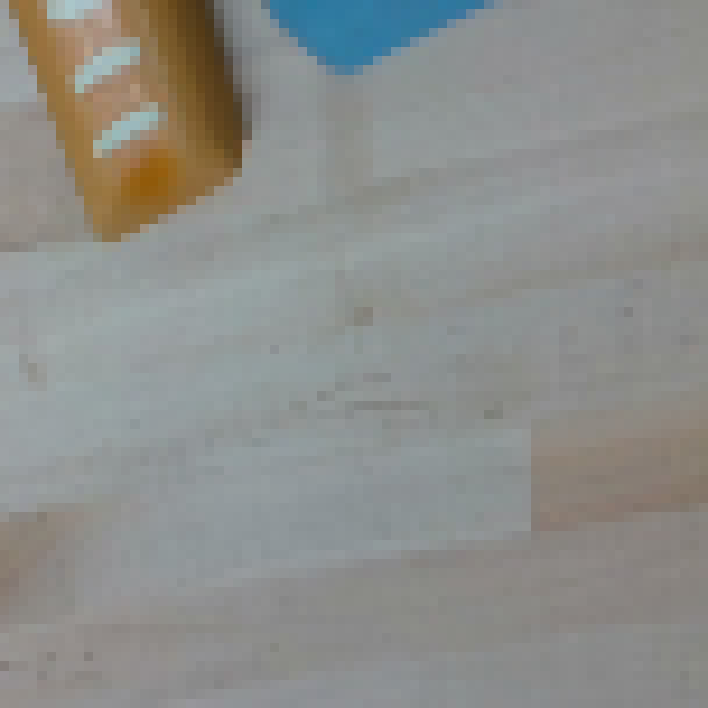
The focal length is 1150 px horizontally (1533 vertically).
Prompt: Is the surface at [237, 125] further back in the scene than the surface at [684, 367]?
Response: Nope

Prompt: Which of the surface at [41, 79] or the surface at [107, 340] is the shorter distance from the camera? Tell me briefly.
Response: That would be the surface at [41, 79].

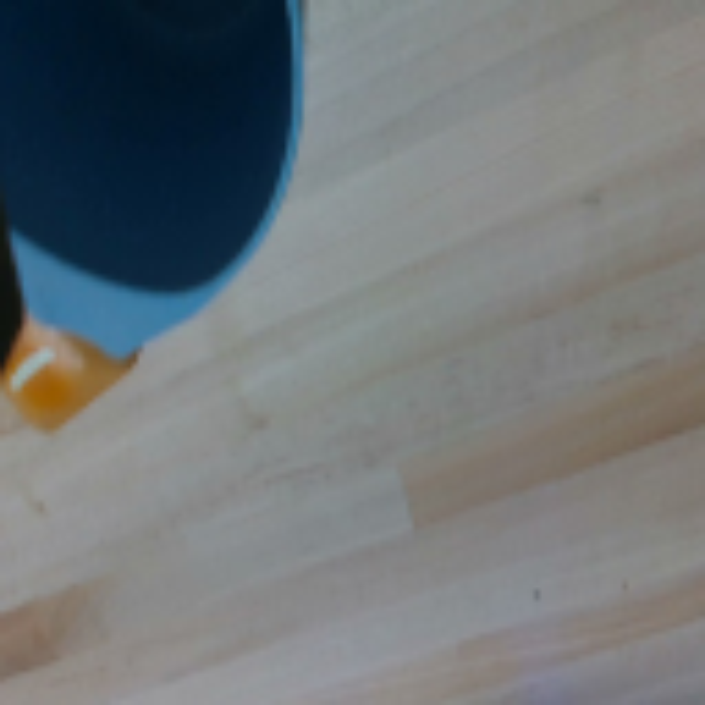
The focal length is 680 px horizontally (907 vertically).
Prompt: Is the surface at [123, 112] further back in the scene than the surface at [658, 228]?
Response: Nope

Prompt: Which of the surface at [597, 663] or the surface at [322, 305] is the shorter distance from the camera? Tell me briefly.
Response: That would be the surface at [322, 305].

